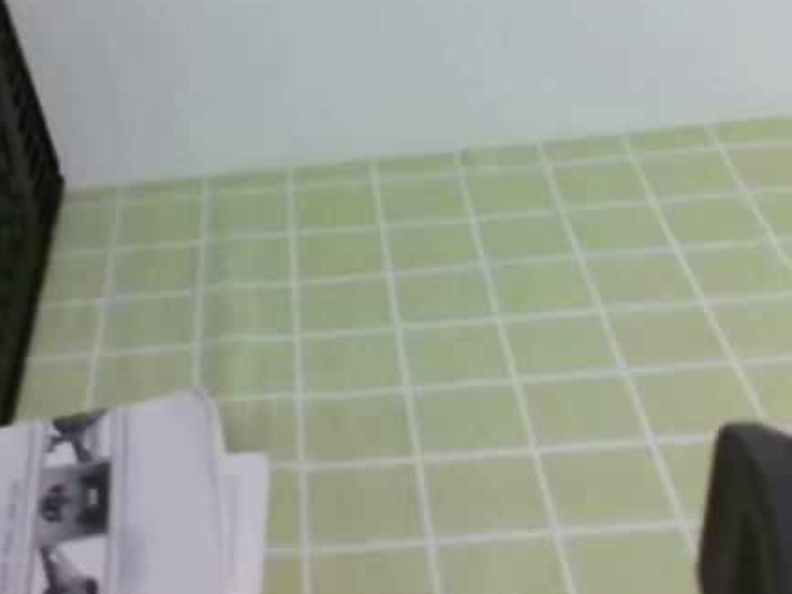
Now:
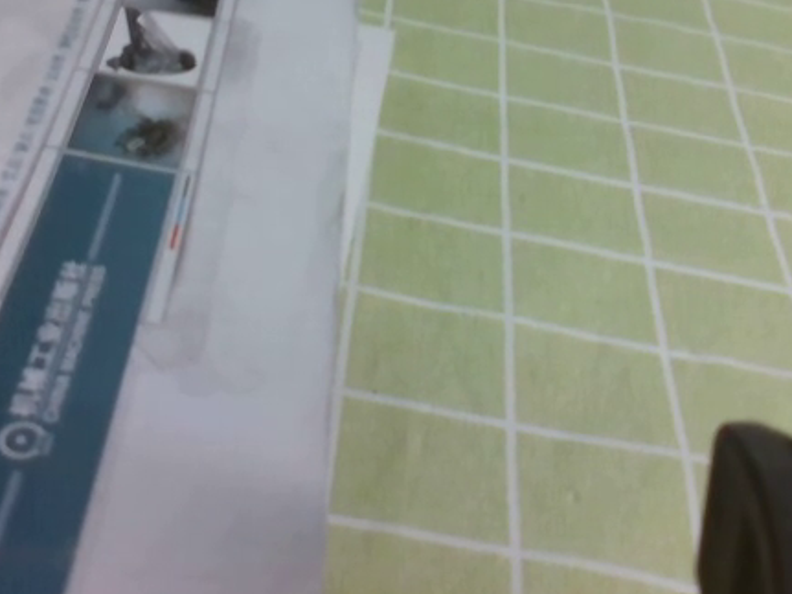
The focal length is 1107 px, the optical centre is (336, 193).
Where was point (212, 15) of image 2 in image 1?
[106, 529]
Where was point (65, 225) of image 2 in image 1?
out of view
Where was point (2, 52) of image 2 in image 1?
out of view
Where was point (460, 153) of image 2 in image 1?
[374, 460]
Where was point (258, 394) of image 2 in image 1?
out of view
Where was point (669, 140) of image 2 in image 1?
[551, 385]
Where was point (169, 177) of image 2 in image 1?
out of view
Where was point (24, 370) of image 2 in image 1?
out of view
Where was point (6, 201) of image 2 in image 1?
out of view
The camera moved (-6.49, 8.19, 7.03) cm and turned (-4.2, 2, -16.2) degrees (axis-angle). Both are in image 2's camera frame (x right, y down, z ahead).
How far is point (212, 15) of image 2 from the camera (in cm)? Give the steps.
Match in image 1: (106, 529)
Lens distortion: small
With the camera's turn undone = (106, 529) rotated by (4.2, -2, 16.2) degrees = (-3, 364)
Parallax in y = 364 - 15 = 349 px
Pixels from centre = 364 - 193 = 171 px
Depth = (focal length * move down - pixels from centre * move ahead) / parallax = (1107 * 8.19 - 171 * 7.03) / 349 = (9066.33 - 1202.13) / 349 = 7864.2 / 349 = 22.5 cm
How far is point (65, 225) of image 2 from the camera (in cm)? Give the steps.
Match in image 1: out of view, so can't triangulate
Depth by eye ~ 17.6 cm
